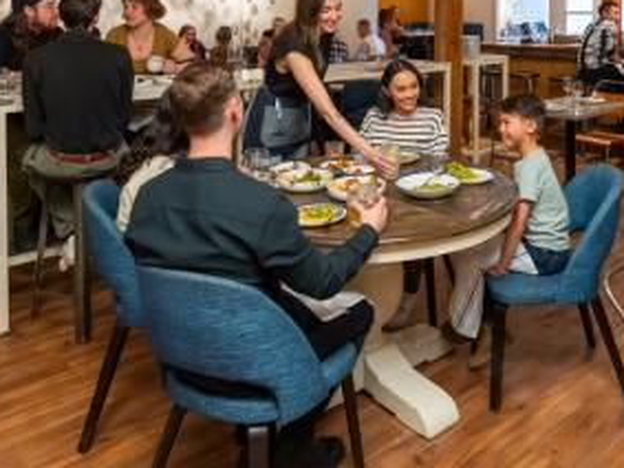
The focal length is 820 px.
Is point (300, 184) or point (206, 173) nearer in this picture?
point (206, 173)

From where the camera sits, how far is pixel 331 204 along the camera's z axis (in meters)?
2.85

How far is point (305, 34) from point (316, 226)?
1.26m

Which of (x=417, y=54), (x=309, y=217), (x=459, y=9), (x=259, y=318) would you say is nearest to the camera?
(x=259, y=318)

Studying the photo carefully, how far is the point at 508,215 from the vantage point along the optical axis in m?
2.83

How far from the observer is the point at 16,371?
368 cm

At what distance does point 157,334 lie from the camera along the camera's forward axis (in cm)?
208

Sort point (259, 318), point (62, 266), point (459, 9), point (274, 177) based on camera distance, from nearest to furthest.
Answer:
point (259, 318) → point (274, 177) → point (62, 266) → point (459, 9)

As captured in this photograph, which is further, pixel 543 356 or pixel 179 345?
pixel 543 356

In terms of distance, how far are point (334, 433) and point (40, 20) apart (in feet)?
9.43

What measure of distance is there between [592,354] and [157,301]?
87.3 inches

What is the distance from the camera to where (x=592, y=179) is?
3142 mm

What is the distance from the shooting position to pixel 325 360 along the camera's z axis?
2299 mm

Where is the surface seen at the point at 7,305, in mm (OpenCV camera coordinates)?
(-1441, 335, 4179)

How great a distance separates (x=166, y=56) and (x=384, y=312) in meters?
3.30

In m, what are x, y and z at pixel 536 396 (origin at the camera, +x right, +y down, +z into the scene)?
(0.88, 0.63, 3.18)

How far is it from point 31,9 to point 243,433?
2.83 metres

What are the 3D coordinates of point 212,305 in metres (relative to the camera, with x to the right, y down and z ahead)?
(-0.22, 0.16, 1.90)

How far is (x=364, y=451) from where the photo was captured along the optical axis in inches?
113

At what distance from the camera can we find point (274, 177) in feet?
10.5

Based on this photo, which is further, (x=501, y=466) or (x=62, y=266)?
(x=62, y=266)

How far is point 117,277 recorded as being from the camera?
8.75ft

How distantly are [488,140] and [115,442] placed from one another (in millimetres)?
6358
